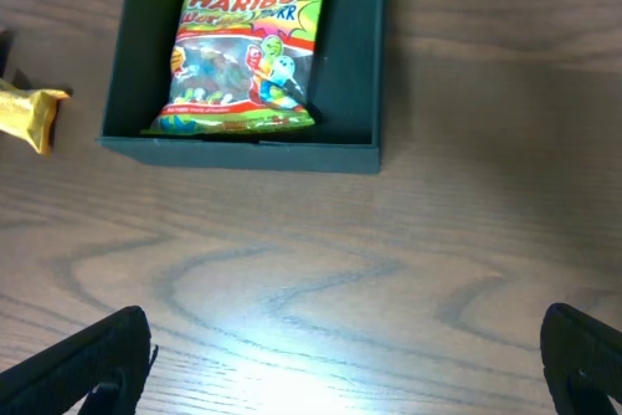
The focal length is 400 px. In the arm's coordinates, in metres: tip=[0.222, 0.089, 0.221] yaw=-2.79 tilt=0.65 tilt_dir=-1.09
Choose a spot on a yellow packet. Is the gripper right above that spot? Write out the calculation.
Yellow packet: pixel (13, 111)
Going straight down, the gripper lands at: (367, 294)
Gap right in the image ~ -0.305 m
Gap up in the image ~ 0.151 m
Image right, in the arm's axes = (cos(yaw), sin(yaw)) = (cos(-2.79), sin(-2.79)) = (-0.939, -0.344)
Image up, in the arm's axes = (-sin(yaw), cos(yaw)) = (0.344, -0.939)
Move = gap right * image right + gap up * image up = -0.305 * (-0.939, -0.344) + 0.151 * (0.344, -0.939) = (0.338, -0.037) m
New position = tip + move = (0.222, 0.089) + (0.338, -0.037) = (0.560, 0.052) m
Distance to move = sqrt(0.338**2 + (-0.037)**2) = 0.340 m
Lined up (within 0.02 m)? 0.340 >= 0.02, so no
